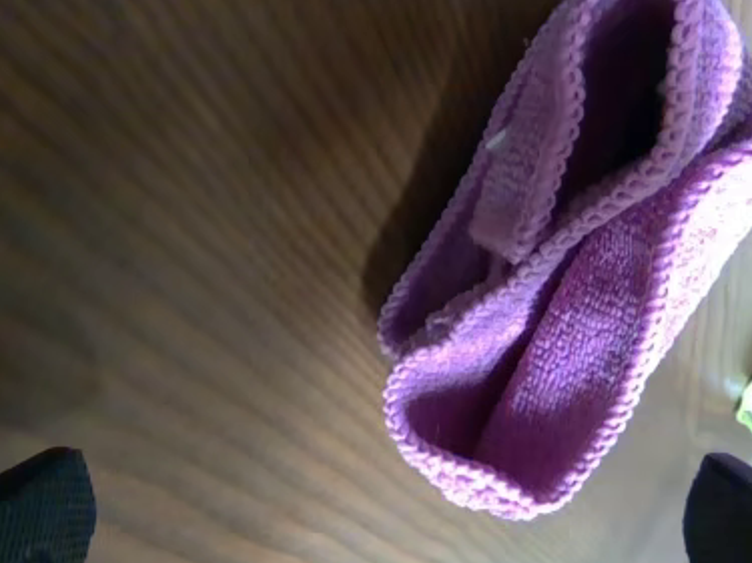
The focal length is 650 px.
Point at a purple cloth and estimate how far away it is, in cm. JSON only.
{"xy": [632, 165], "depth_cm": 10.0}
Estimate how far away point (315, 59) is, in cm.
10.9
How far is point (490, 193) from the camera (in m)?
0.118
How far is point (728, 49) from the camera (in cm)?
9.4
